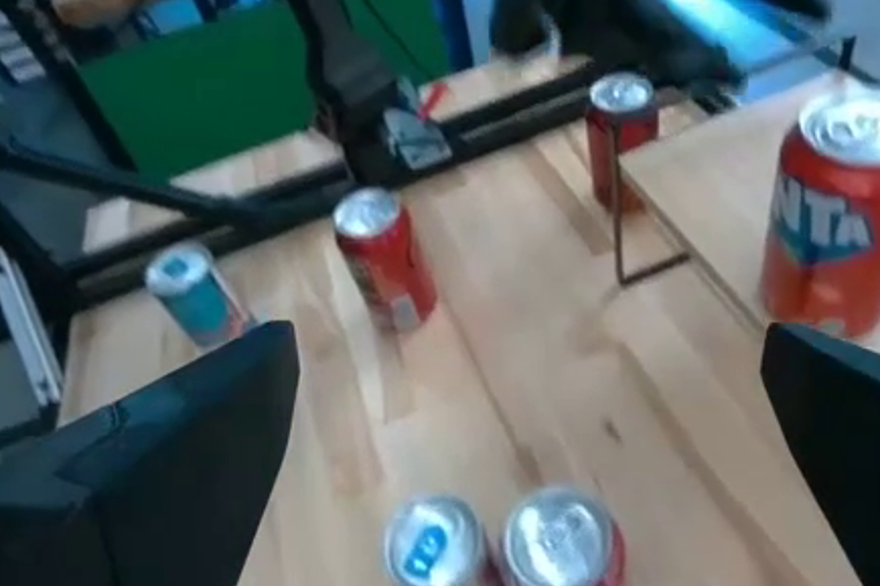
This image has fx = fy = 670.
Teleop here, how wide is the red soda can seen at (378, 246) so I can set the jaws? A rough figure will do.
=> ~6 centimetres
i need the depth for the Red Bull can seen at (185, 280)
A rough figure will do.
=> ~51 centimetres
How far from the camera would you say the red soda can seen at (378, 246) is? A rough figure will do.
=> ~52 centimetres
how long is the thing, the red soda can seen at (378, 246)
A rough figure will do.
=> ~13 centimetres
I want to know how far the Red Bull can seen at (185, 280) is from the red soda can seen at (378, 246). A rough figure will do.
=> ~15 centimetres
